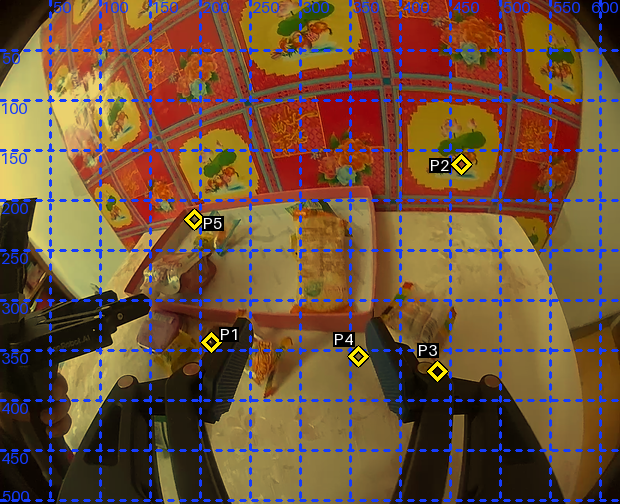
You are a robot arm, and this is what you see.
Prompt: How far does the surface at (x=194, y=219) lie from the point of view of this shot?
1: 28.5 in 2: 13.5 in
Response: 2

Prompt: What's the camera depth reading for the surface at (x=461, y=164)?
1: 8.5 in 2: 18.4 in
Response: 1

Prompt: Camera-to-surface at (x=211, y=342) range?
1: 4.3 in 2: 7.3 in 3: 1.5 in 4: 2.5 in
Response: 2

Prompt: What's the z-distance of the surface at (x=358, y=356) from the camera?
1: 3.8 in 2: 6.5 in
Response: 2

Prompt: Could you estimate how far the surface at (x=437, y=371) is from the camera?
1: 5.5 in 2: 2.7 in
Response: 2

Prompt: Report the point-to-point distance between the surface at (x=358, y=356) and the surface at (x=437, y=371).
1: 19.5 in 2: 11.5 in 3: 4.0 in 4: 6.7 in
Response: 3

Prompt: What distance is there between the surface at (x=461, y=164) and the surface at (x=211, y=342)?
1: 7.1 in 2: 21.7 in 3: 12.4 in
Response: 3

